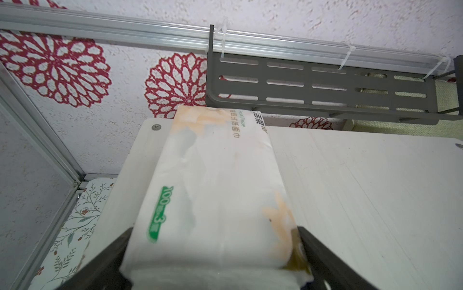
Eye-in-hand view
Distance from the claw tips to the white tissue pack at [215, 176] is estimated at 1.3 inches.
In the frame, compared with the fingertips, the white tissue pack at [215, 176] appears higher.
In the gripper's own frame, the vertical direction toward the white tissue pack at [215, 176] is up.
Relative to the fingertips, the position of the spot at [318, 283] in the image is lower.
